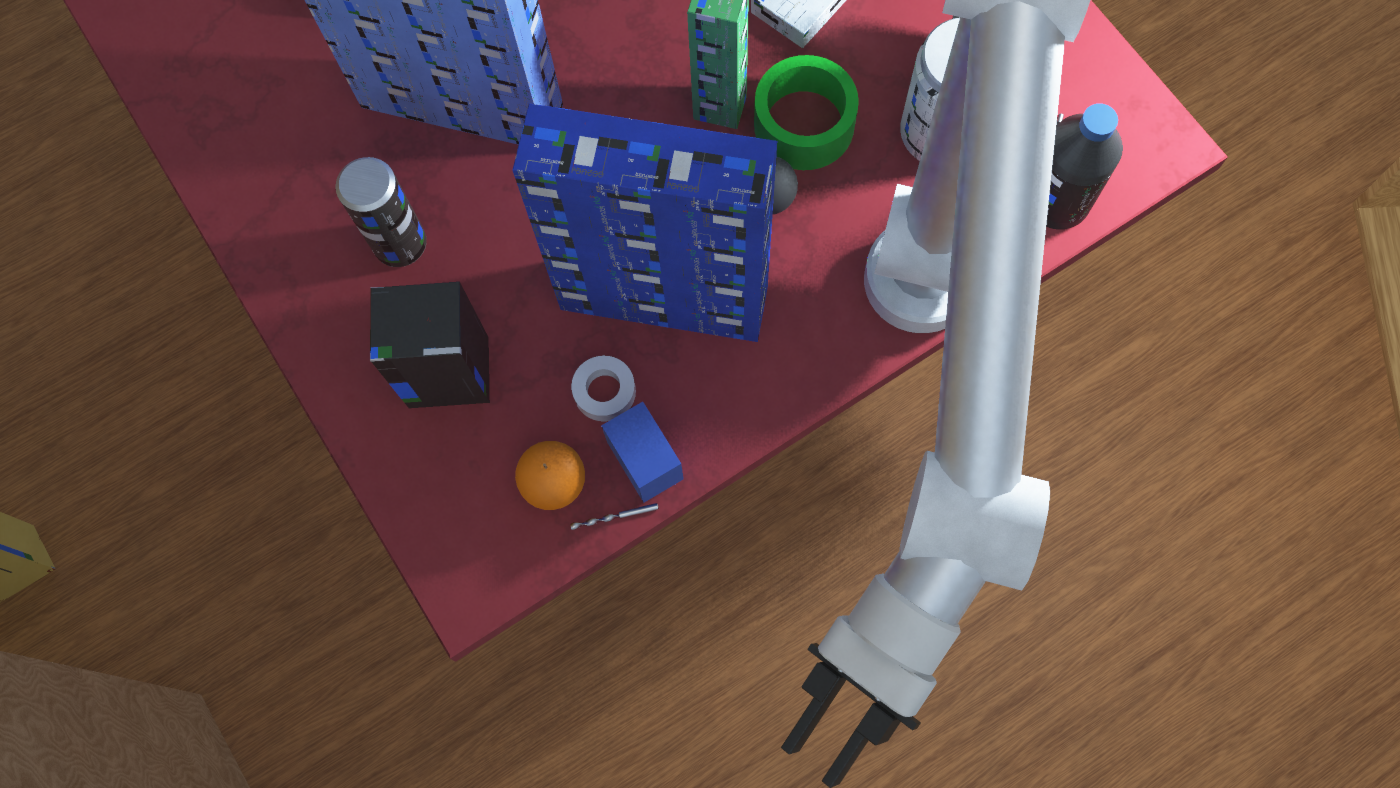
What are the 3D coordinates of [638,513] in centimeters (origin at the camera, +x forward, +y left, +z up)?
(120.9, 5.6, -10.9)

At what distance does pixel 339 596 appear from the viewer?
2143mm

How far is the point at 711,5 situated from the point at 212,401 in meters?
1.419

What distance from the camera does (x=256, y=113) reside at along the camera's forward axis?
53.00 inches

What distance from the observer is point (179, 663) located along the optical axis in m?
2.117

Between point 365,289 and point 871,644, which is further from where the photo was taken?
point 365,289

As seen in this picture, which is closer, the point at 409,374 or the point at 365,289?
the point at 409,374

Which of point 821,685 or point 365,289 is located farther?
point 365,289

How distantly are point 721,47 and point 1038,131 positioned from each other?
401 mm

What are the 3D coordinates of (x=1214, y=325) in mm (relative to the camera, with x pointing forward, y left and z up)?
(2245, -868, 116)

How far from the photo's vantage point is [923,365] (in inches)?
88.03

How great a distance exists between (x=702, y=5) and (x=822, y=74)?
19.0 cm

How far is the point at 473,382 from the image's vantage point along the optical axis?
1188mm

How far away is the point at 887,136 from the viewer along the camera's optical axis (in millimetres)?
1322

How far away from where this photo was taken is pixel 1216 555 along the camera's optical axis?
6.985ft

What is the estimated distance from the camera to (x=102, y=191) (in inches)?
93.30

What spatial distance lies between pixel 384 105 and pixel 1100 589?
137.6cm
